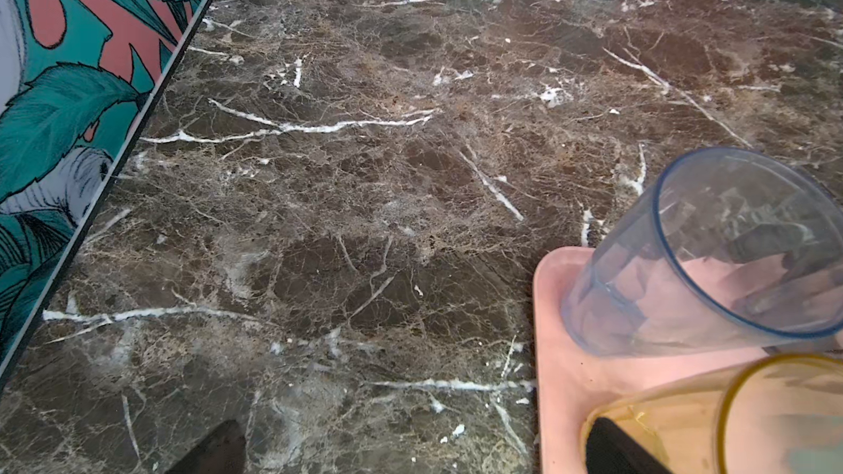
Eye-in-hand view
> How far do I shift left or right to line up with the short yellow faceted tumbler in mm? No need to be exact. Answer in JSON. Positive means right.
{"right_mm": 168}
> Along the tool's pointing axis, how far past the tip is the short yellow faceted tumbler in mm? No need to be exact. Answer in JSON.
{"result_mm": 35}
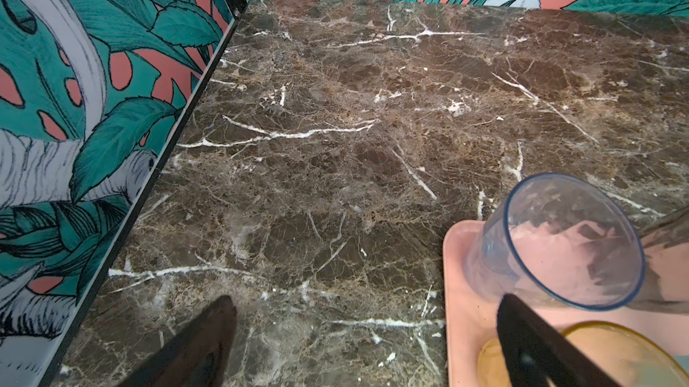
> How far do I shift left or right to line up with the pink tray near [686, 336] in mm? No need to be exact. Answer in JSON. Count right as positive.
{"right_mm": 313}
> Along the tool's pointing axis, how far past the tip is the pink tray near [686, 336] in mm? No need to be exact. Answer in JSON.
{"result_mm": 95}
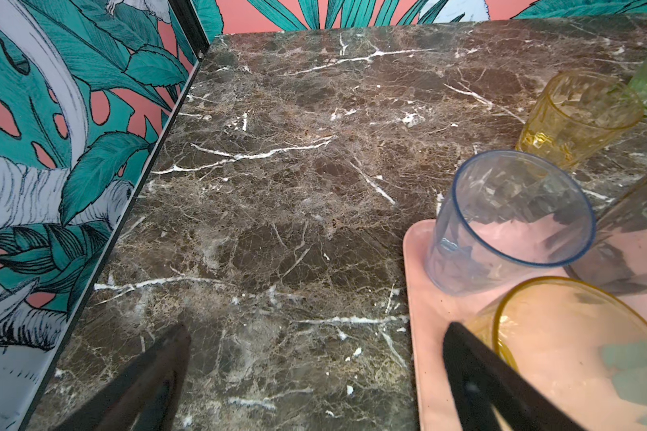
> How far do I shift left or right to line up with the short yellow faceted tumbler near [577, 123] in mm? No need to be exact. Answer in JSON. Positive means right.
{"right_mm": 274}
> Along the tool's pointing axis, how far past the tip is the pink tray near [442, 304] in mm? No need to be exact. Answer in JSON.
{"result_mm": 134}
